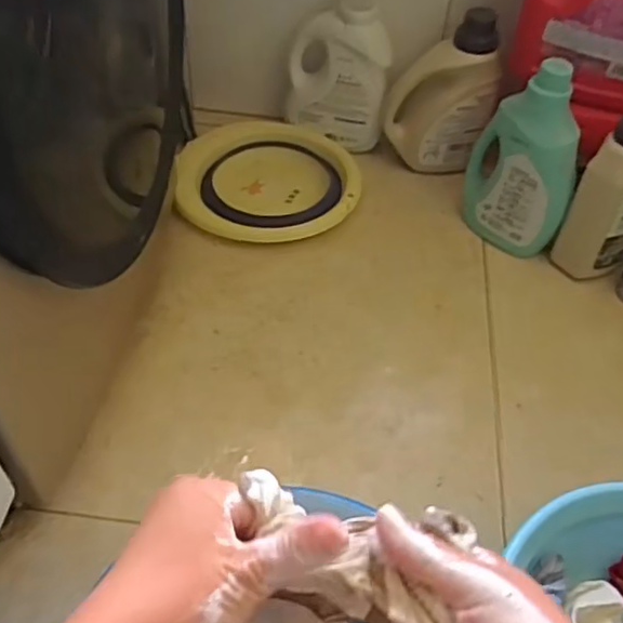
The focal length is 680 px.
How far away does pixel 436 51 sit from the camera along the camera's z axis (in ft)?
3.816

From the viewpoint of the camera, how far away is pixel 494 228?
1.119 meters

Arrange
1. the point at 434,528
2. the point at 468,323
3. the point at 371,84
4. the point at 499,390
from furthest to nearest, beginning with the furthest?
the point at 371,84, the point at 468,323, the point at 499,390, the point at 434,528

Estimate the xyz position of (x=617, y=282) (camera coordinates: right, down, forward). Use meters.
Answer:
(0.486, -0.045, 1.087)

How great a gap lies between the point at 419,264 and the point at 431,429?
315mm

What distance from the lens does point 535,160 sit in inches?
39.17

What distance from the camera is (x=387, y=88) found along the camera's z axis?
1.200 meters

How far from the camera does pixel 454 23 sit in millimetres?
1153

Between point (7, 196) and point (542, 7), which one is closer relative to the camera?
point (7, 196)

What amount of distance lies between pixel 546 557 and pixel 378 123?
79.8cm

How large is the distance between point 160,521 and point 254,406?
622mm

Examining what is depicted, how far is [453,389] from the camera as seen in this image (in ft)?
3.015

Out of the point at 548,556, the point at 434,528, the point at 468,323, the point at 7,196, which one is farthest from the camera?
the point at 468,323

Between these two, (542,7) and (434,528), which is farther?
(542,7)

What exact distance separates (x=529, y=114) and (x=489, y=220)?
0.193 metres

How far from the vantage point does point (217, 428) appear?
34.34 inches

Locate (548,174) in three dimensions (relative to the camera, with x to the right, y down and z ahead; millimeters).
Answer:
(347, -200, 1003)

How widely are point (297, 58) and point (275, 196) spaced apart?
248 millimetres

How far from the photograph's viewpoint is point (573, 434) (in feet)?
2.958

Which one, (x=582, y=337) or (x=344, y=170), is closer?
(x=582, y=337)

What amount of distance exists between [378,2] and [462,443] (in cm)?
71.9

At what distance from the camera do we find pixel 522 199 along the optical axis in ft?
3.463

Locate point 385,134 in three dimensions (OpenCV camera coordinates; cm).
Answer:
(13.2, -31.5, 122.6)
